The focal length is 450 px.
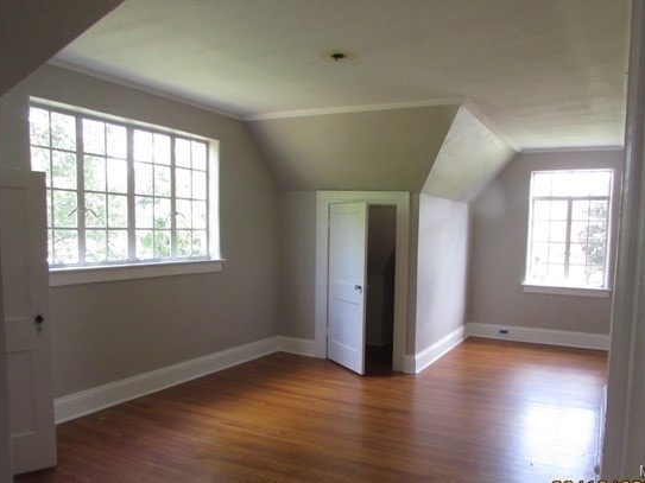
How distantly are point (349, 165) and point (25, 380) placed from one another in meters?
3.35

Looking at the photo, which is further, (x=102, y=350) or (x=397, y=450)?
(x=102, y=350)

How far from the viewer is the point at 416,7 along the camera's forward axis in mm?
2169

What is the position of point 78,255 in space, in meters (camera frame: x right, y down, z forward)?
(-1.90, 0.11, 3.57)

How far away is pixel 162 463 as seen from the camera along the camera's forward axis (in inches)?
115

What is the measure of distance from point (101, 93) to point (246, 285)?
2.43m

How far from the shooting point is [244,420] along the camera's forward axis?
3.56 metres

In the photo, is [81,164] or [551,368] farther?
[551,368]

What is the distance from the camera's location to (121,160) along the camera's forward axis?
3.86 metres

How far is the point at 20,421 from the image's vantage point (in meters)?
2.76

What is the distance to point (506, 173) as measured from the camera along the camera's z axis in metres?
6.35

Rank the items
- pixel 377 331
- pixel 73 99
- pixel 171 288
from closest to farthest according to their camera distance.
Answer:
pixel 73 99 → pixel 171 288 → pixel 377 331

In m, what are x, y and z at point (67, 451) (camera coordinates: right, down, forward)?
(-1.70, 1.40, 3.04)

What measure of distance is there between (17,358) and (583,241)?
638 cm

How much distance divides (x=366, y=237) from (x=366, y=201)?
0.46 metres

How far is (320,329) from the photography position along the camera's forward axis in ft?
17.7

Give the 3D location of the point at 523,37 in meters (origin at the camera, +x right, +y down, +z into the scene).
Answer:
(1.11, -1.13, 2.46)

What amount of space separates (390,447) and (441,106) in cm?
269

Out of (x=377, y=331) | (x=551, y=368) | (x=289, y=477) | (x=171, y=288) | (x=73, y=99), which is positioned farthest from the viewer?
(x=377, y=331)

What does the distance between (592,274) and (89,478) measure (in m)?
6.14

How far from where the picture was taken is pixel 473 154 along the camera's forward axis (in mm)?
4928

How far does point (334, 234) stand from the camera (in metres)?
5.22

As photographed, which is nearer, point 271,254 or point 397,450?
point 397,450
